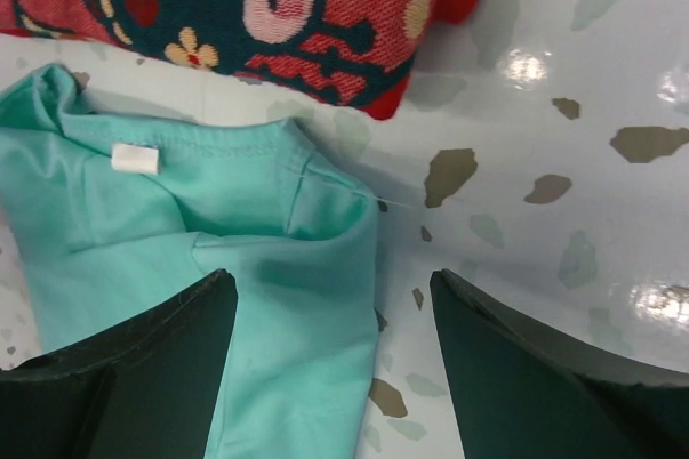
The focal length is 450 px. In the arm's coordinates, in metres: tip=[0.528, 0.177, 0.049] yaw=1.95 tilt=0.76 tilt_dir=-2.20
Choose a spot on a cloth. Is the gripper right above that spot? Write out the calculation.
Cloth: at (322, 19)
Where the gripper would land: (345, 268)
Error right in the image ≈ 0.005 m, ignoring height (the point only appears left of the landing spot because of the viewpoint)
Error up in the image ≈ 0.077 m
Image right, in the arm's axes = (cos(yaw), sin(yaw)) = (cos(1.95), sin(1.95)) = (-0.370, 0.929)
Image up, in the arm's axes = (-sin(yaw), cos(yaw)) = (-0.929, -0.370)
Move = error right · image right + error up · image up = 0.005 · (-0.370, 0.929) + 0.077 · (-0.929, -0.370) = (-0.073, -0.024) m
Goal = tip + move = (0.528, 0.177) + (-0.073, -0.024) = (0.455, 0.153) m
Distance to move = √((-0.073)² + (-0.024)²) = 0.077 m
Lined up (within 0.02 m)? 0.077 ≥ 0.02, so no
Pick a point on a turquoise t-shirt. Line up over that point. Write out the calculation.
Turquoise t-shirt: at (243, 200)
Where the gripper would land: (345, 268)
Error right in the image ≈ -0.059 m
Error up in the image ≈ 0.015 m
Image right, in the arm's axes = (cos(yaw), sin(yaw)) = (cos(1.95), sin(1.95)) = (-0.370, 0.929)
Image up, in the arm's axes = (-sin(yaw), cos(yaw)) = (-0.929, -0.370)
Move = error right · image right + error up · image up = -0.059 · (-0.370, 0.929) + 0.015 · (-0.929, -0.370) = (0.008, -0.060) m
Goal = tip + move = (0.528, 0.177) + (0.008, -0.060) = (0.536, 0.117) m
Distance to move = √(0.008² + (-0.060)²) = 0.061 m
Lined up already (within 0.02 m)? 0.061 ≥ 0.02, so no
